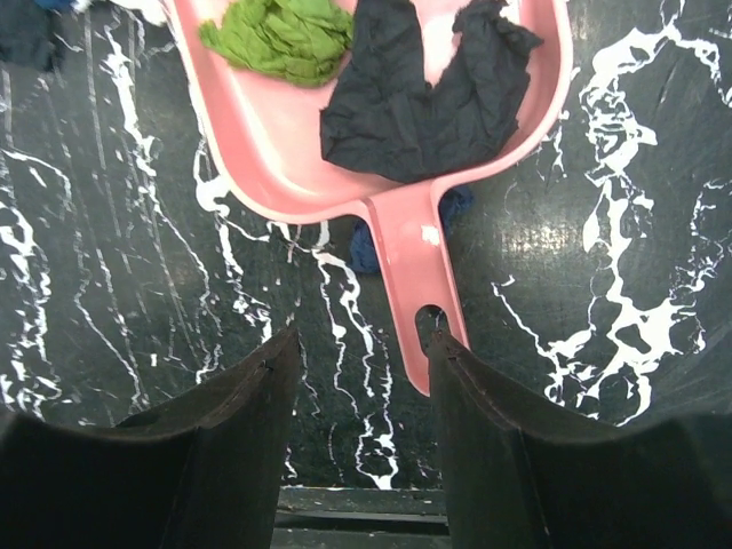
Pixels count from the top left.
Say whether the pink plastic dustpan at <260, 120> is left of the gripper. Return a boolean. True
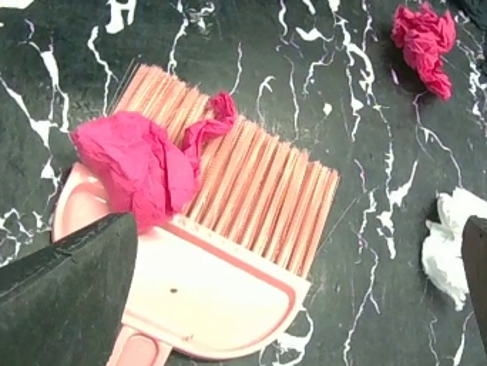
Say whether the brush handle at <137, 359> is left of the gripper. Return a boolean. True
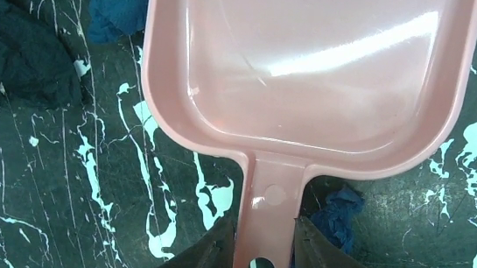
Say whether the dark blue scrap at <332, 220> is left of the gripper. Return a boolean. False
